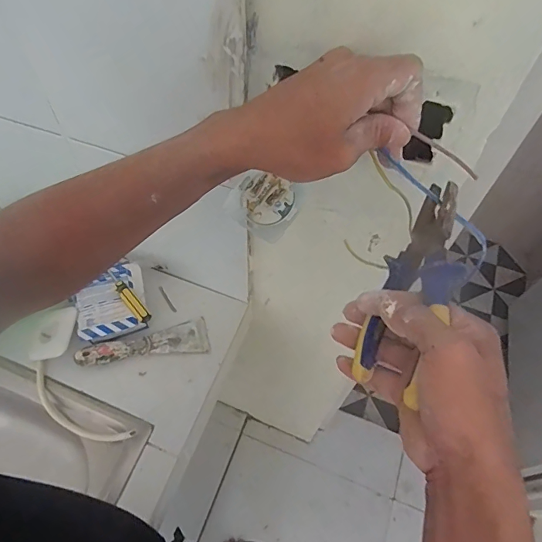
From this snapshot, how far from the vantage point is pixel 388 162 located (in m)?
0.327

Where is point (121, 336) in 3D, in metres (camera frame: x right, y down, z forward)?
(-0.240, 0.105, 0.670)

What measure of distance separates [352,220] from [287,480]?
1.203 metres

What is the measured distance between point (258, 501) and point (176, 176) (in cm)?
136.3

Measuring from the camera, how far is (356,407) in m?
1.600

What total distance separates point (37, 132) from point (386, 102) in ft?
1.741

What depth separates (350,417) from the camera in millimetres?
1493

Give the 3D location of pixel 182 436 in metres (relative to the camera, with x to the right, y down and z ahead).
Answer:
(-0.127, 0.237, 0.605)

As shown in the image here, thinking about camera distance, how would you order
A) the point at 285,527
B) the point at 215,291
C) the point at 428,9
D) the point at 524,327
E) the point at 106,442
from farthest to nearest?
the point at 524,327
the point at 285,527
the point at 215,291
the point at 106,442
the point at 428,9

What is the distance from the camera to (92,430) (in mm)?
597

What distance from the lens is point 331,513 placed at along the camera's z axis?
136.6 cm

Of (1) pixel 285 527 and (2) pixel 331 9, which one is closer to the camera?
(2) pixel 331 9

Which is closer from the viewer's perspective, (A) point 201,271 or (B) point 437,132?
(B) point 437,132

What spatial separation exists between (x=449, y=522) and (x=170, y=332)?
511 millimetres

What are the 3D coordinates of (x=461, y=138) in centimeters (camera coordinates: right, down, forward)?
(15.6, -10.9, 35.3)

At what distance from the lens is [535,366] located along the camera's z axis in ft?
4.679

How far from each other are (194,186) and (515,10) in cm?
23.5

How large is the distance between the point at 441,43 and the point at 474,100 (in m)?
0.053

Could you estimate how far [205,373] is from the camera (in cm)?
65.4

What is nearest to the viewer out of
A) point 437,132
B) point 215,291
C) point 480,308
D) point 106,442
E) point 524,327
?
point 437,132

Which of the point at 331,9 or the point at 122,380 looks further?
the point at 122,380

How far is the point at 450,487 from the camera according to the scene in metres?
0.252

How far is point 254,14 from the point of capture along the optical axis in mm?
334
